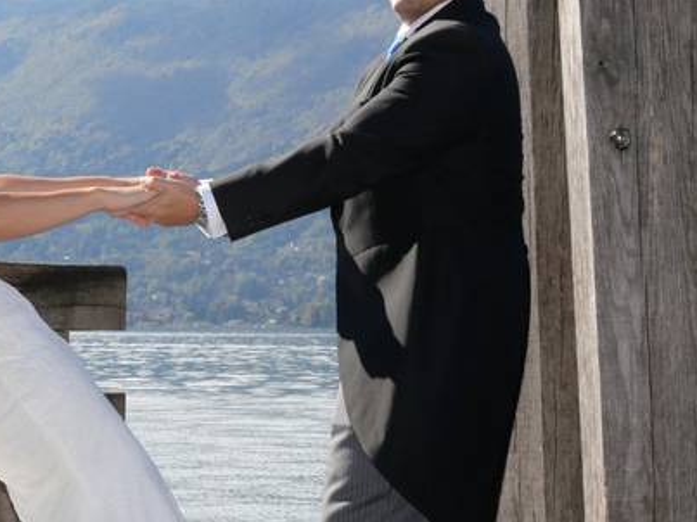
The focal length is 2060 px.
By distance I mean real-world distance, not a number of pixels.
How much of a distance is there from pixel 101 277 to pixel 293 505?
2126 cm

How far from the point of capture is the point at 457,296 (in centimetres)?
428

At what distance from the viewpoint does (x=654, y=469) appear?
4.42 meters

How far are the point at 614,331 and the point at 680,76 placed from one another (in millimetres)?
558

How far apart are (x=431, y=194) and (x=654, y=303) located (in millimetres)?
537

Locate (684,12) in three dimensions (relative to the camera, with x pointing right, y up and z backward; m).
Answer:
(0.71, 0.53, -4.49)

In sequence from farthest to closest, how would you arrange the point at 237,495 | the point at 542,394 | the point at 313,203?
the point at 237,495
the point at 542,394
the point at 313,203

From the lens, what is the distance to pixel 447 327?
4.27m

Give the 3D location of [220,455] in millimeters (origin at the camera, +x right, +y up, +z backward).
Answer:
(-2089, -3186, -33638)

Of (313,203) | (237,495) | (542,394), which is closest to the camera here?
(313,203)

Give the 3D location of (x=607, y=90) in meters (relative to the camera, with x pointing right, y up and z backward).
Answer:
(0.55, 0.36, -4.46)

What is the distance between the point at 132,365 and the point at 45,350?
71975 mm

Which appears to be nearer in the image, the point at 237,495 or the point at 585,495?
the point at 585,495

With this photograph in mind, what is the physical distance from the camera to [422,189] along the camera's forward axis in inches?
170

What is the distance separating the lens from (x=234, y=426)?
136ft

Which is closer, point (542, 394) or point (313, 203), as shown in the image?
point (313, 203)

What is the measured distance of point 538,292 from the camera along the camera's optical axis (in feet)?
16.5

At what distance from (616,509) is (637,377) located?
283 millimetres

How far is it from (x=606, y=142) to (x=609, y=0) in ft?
0.99

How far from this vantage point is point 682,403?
4.43 metres

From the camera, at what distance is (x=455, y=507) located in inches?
170

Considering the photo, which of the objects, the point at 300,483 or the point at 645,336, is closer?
the point at 645,336

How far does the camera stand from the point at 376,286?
4373mm
